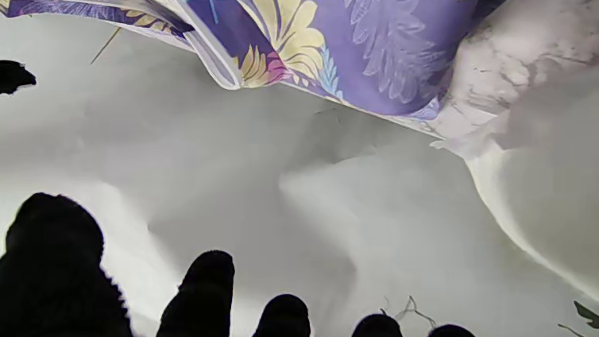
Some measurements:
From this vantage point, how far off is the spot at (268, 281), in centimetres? 71.0 centimetres.
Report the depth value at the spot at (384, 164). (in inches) 27.8 inches.
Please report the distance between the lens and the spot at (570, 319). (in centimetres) 63.7 centimetres.
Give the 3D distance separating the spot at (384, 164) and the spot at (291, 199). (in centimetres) 16.1 centimetres.
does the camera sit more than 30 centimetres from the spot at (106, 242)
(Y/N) Y.
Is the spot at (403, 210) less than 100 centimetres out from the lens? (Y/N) Y.
